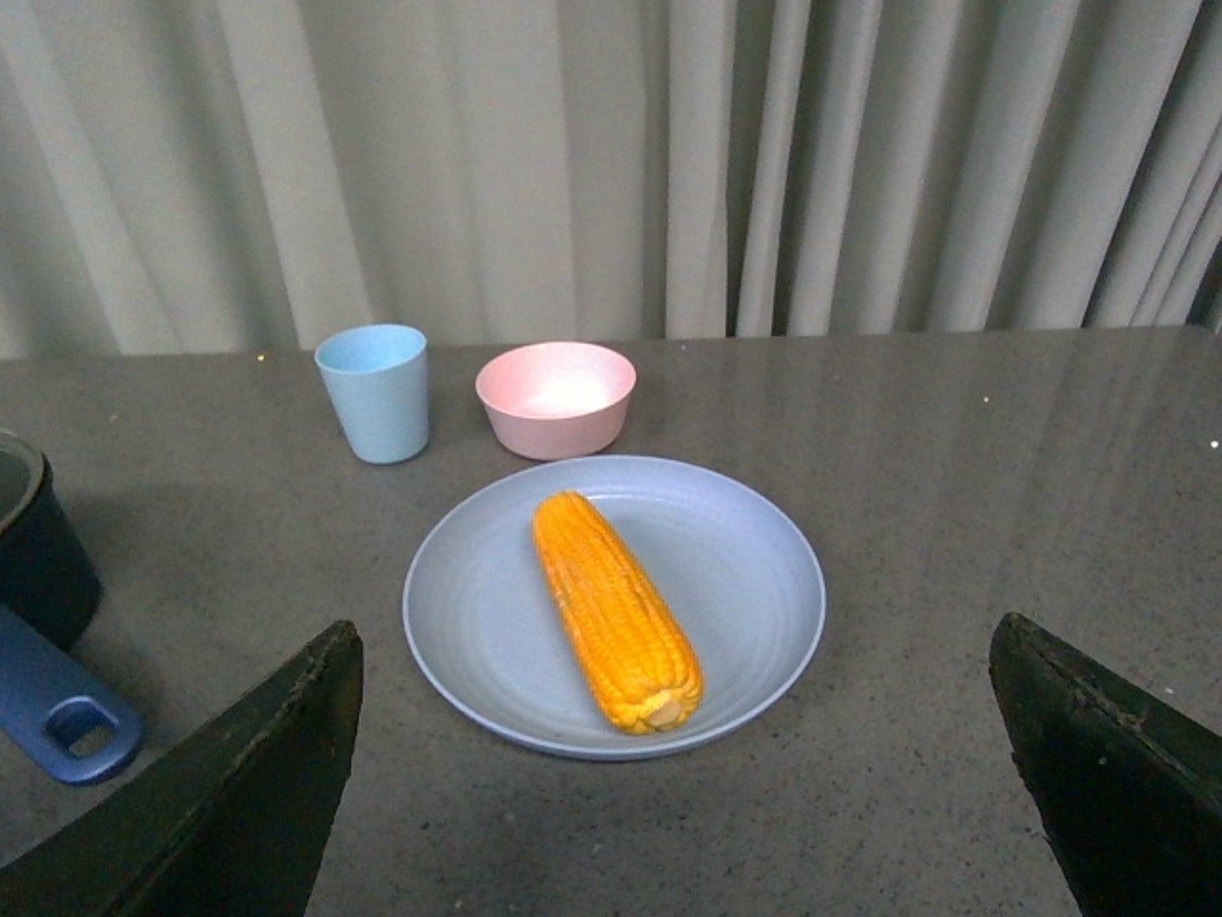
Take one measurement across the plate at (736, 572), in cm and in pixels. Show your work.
True size ~ 21.8 cm
Opposite edges: (403, 608), (823, 608)
Size in pixels = 823 - 403 = 420 px
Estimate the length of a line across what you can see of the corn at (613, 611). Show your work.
True size ~ 4.9 cm
Opposite edges: (567, 634), (656, 590)
Size in pixels = sqrt((656 - 567)**2 + (634 - 590)**2) = 99 px
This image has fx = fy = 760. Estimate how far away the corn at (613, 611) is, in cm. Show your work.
Distance from the camera = focal length * true size / size in pixels = 760 * 4.9 / 99 = 37.6 cm
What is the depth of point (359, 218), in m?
0.658
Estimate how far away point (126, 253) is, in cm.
67.4
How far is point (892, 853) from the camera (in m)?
0.311
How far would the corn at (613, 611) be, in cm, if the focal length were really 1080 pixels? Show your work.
Distance from the camera = focal length * true size / size in pixels = 1080 * 4.9 / 99 = 53.5 cm
